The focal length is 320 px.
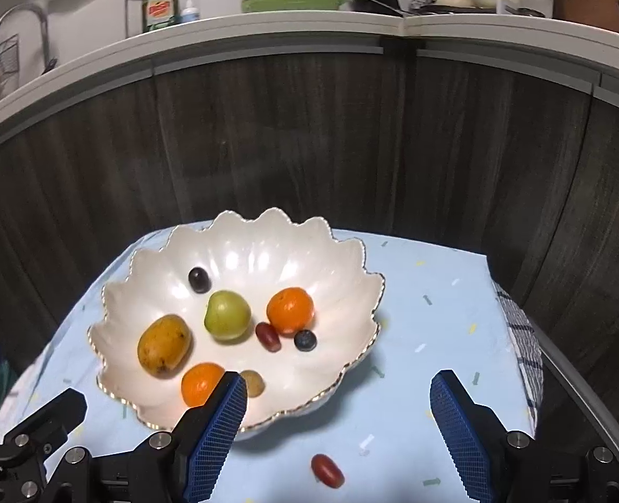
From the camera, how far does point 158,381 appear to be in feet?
0.857

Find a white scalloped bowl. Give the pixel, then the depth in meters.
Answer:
(333, 265), 0.343 meters

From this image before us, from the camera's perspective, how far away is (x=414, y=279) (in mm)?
374

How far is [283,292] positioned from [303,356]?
0.063 m

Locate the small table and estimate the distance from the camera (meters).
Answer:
(443, 327), 0.307 meters

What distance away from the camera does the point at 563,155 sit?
26.5cm

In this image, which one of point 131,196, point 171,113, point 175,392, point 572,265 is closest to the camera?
point 175,392

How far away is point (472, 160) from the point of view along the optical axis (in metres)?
0.422

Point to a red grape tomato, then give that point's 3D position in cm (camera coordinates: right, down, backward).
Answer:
(327, 470), at (1.0, 15.6, -19.1)

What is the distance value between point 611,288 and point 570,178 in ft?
0.427

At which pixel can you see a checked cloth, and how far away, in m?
(523, 332), 0.289 m

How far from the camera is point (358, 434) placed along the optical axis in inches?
8.84

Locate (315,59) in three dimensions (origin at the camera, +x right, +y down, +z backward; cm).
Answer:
(0.2, -33.0, -48.0)

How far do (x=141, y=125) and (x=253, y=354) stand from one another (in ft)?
1.363

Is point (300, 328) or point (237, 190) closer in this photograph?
point (300, 328)

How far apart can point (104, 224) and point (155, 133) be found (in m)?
0.195

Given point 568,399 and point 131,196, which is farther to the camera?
point 131,196

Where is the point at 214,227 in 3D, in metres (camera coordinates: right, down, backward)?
(-0.119, -0.031, -0.390)

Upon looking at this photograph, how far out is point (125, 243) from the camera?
21.68 inches

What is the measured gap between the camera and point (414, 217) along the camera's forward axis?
619mm

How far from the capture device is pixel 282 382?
26.4cm
